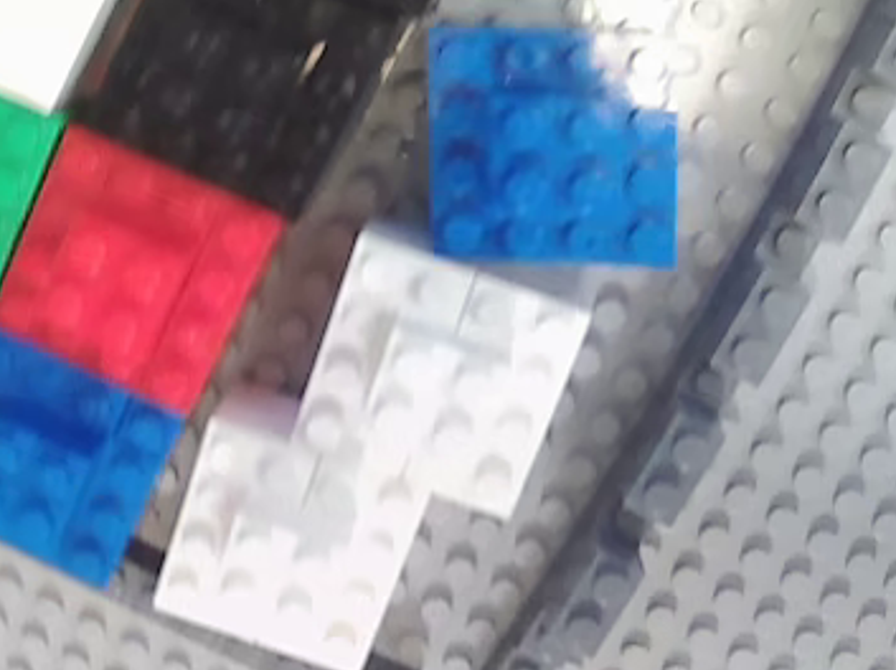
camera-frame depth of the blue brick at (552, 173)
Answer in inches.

Roughly 6.7 in

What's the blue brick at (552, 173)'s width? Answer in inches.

Roughly 1.2 in

